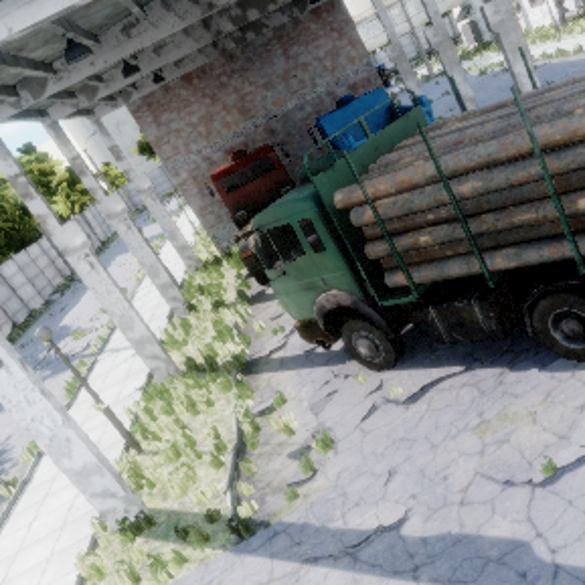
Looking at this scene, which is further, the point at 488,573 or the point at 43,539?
the point at 43,539

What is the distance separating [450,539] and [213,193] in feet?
77.1

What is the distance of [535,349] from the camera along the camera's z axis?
10216 millimetres

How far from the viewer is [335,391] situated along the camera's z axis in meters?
12.9

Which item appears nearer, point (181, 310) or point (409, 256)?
point (409, 256)

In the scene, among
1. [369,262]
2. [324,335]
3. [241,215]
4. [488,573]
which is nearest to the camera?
[488,573]

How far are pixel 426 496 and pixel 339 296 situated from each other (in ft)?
14.5

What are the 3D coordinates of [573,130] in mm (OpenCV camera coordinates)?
(3280, -1887, 7169)

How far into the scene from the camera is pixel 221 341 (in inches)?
765

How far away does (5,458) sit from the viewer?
68.1 ft

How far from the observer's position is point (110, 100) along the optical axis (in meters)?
28.3

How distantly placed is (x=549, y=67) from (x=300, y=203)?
2892cm

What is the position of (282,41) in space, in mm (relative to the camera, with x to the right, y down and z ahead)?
(-172, -11048, 30141)

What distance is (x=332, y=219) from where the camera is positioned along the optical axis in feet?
34.8

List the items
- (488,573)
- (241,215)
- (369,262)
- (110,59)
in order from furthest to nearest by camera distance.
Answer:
(241,215) → (110,59) → (369,262) → (488,573)

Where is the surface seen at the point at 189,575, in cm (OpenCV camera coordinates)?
(-148, 429, 1001)

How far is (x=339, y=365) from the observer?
1392 cm

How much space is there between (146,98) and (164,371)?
15.7 metres

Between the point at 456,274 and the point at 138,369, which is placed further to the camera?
the point at 138,369

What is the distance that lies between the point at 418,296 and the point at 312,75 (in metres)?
22.6

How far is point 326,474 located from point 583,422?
424 cm

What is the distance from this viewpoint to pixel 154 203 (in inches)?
1217

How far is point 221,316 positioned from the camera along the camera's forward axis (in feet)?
71.0
